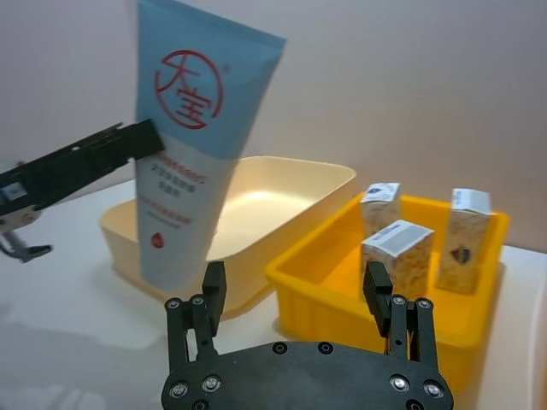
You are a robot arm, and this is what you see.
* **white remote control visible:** 0.
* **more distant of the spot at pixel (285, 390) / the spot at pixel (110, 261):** The spot at pixel (110, 261).
